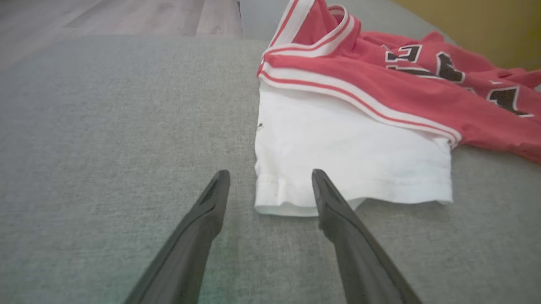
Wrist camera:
dist the spot at <393, 38> to the spot at <378, 98> (mm)?
127
Say which is nearer to the lens: the spot at <393, 38> or the spot at <143, 31>.
spot at <393, 38>
Given the spot at <428, 209> and the spot at <341, 103>, return the one farther from the camera.
spot at <341, 103>
Say which is nearer to the lens: the spot at <161, 105> or the spot at <414, 232>.
spot at <414, 232>
the camera and the spot at <378, 98> more than 200 mm apart? (Y/N)
N
